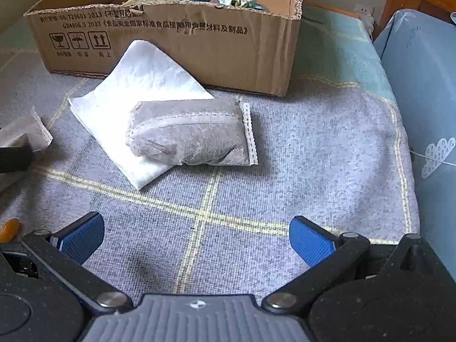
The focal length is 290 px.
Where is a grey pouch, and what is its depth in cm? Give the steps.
Pixel: (195, 131)
Opposite edges: (126, 132), (252, 132)
Span in the image = 252 − 126 = 126 px
Physical span ≈ 8.7 cm
Depth = focal length × physical span / span in the image = 290 × 8.7 / 126 = 20.0 cm
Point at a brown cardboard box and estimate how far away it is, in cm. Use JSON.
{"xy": [82, 28], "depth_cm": 21.9}
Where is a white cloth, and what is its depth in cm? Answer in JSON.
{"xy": [146, 73], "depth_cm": 23.2}
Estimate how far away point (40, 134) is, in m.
0.195
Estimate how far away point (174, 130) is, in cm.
18.9
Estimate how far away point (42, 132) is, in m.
0.197
